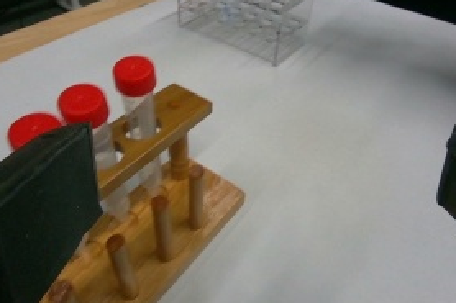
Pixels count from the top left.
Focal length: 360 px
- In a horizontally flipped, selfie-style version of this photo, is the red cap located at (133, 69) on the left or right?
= right
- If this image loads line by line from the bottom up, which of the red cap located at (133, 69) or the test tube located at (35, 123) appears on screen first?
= the test tube
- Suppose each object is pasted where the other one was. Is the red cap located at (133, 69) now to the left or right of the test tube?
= left
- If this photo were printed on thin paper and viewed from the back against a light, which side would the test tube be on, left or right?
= right
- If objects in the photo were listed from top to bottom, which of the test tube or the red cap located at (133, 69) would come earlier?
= the red cap
